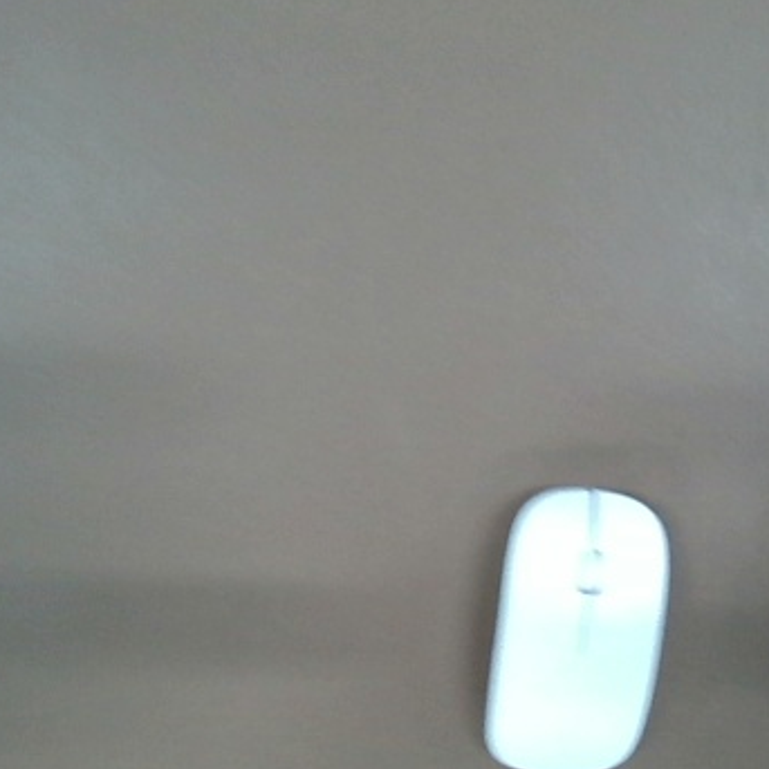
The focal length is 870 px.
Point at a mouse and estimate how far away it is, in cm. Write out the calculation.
Location: (579, 628)
Edges: (497, 622), (661, 644)
Apparent size = √((661 − 497)² + (644 − 622)²) = 165 px
True size ≈ 5.9 cm
Depth = focal length × true size / apparent size = 870 × 5.9 / 165 = 31.1 cm
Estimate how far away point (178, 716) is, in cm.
32.7
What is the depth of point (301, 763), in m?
0.33
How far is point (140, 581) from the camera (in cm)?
31.4
